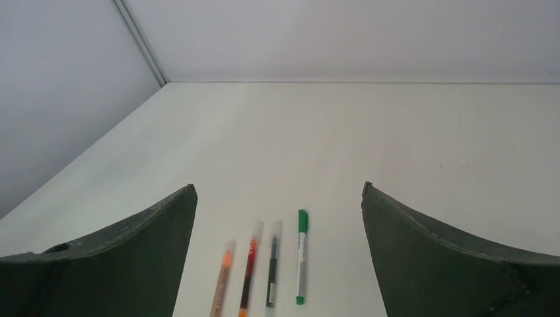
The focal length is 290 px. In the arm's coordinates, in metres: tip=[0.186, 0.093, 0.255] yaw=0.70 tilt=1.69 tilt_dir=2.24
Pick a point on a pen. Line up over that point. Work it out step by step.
Pen: at (257, 229)
Going straight down, the gripper lands: below the image
Gap right in the image ≈ -0.099 m
Gap up in the image ≈ 0.151 m
Image right, in the arm's axes = (cos(yaw), sin(yaw)) = (cos(0.70), sin(0.70)) = (0.765, 0.644)
Image up, in the arm's axes = (-sin(yaw), cos(yaw)) = (-0.644, 0.765)
Move = gap right × image right + gap up × image up = -0.099 × (0.765, 0.644) + 0.151 × (-0.644, 0.765) = (-0.173, 0.052) m
Goal = tip + move = (0.186, 0.093) + (-0.173, 0.052) = (0.013, 0.145) m
Distance to move = √((-0.173)² + 0.052²) = 0.181 m
Lined up before the move (within 0.02 m)? 0.181 ≥ 0.02, so no
